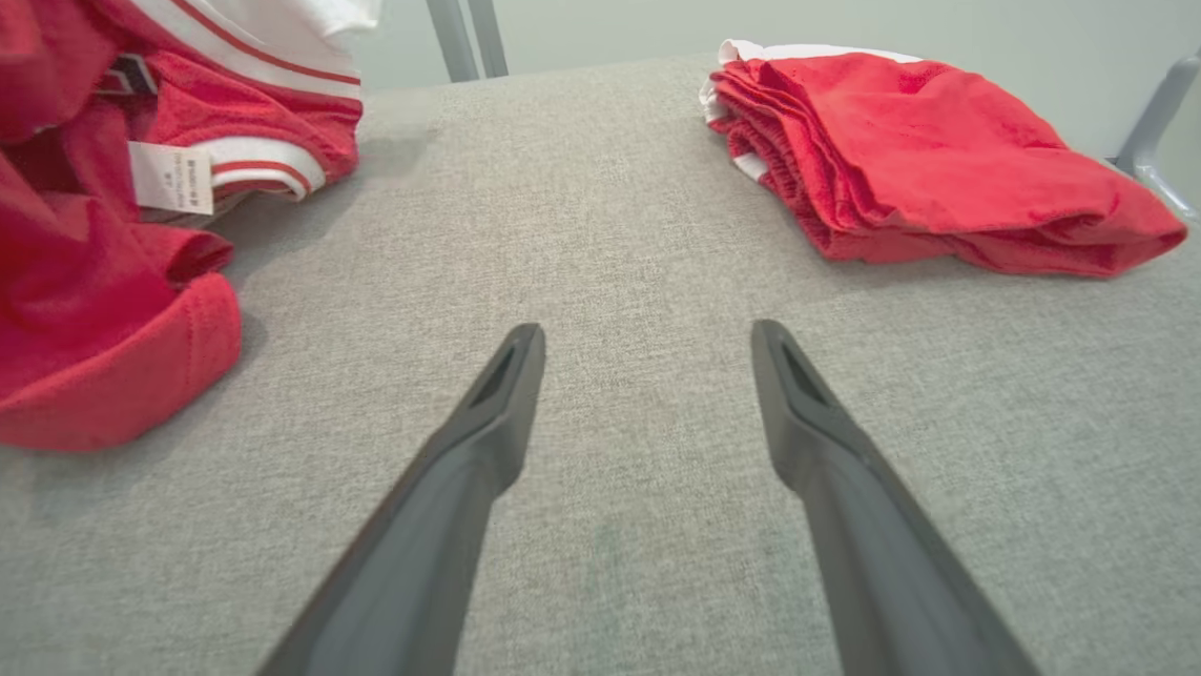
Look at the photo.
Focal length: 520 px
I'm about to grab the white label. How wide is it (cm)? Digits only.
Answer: 3.0
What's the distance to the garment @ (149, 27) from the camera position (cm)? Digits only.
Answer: 18.5
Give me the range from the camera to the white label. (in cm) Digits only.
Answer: 19.8
